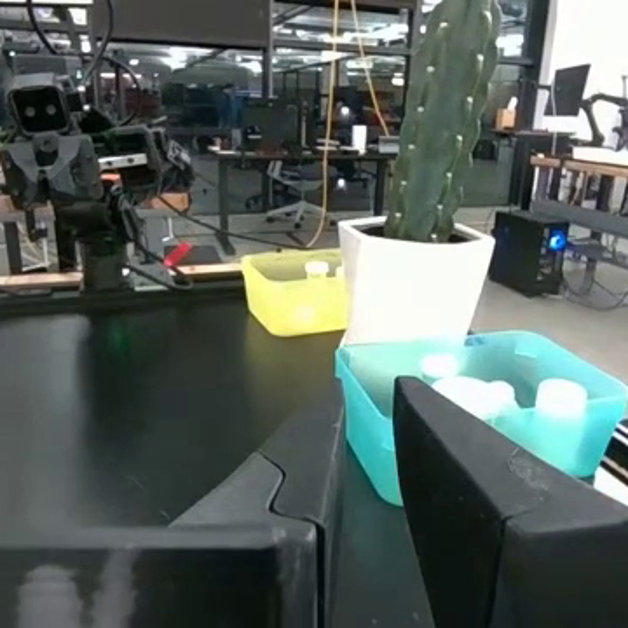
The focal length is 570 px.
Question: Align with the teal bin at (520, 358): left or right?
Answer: Looks like right.

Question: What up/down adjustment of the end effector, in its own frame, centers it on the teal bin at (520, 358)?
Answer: It's 14.7 centimetres down.

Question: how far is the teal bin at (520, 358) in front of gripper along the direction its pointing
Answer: 33.2 centimetres.

